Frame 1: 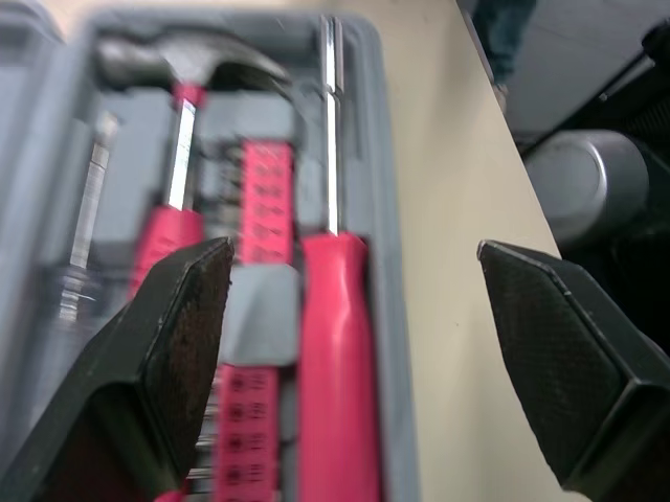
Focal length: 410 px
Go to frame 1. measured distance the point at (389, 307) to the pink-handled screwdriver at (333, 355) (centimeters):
2.5
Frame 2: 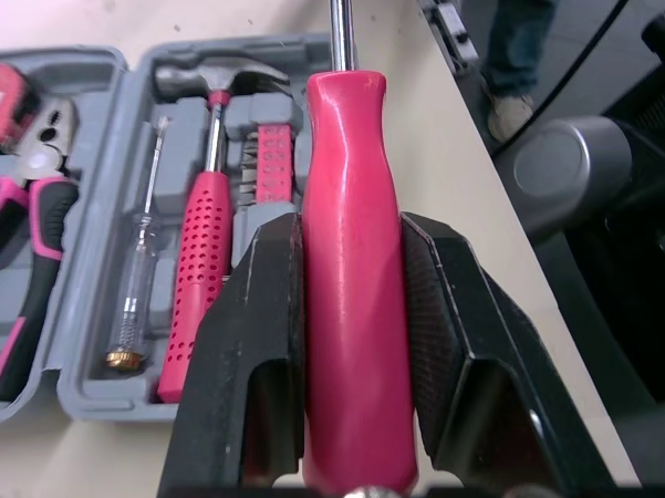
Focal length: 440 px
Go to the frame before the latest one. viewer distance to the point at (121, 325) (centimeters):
6.1
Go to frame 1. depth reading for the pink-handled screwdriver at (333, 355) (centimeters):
11.7
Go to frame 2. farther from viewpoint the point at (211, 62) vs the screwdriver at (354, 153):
point at (211, 62)
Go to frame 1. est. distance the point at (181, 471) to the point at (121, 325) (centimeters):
2.7
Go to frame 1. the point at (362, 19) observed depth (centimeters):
17.7
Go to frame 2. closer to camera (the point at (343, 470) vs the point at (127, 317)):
point at (343, 470)
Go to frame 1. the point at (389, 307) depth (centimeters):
13.0
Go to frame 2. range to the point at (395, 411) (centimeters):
7.0
